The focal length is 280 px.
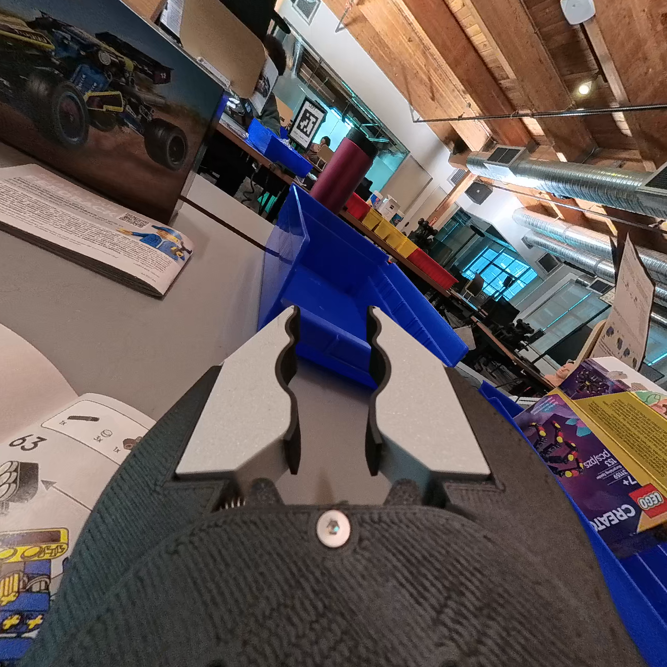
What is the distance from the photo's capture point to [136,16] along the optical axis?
208 millimetres

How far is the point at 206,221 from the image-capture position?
0.378m

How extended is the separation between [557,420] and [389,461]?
1.146ft

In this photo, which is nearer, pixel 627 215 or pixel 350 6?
pixel 627 215

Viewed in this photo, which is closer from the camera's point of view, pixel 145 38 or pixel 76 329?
pixel 76 329

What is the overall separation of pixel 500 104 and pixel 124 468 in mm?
6306

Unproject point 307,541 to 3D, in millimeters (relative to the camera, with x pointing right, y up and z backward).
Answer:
(-4, -36, -48)

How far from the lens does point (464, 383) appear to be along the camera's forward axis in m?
0.086

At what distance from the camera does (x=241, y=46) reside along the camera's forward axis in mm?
1197

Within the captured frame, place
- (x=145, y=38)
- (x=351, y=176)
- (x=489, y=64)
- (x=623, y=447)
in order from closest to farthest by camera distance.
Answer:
1. (x=145, y=38)
2. (x=623, y=447)
3. (x=351, y=176)
4. (x=489, y=64)

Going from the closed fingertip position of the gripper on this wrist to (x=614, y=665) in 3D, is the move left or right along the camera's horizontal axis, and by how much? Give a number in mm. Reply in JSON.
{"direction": "right", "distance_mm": 39}

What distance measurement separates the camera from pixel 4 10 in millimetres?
193

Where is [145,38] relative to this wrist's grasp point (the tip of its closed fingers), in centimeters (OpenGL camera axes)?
(-14.5, 21.2, -6.2)

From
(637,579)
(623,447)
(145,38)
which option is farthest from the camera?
(637,579)

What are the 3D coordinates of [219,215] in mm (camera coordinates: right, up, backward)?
(-175, 181, -429)

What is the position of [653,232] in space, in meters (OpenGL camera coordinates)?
(4.996, 1.568, -4.363)

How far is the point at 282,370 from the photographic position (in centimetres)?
9.6

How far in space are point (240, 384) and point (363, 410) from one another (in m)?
0.211

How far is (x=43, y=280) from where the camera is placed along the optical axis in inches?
6.51

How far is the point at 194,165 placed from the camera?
0.891ft

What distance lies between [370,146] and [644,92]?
13.790 ft

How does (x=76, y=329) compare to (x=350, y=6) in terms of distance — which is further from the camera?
(x=350, y=6)

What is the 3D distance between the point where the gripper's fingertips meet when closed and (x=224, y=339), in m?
0.116

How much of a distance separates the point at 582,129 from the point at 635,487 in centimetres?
568.3

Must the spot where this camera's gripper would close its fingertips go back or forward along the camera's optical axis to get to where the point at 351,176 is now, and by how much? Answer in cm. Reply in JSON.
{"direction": "forward", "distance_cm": 30.5}

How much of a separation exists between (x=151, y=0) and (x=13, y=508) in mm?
440

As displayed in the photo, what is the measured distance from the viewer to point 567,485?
11.17 inches
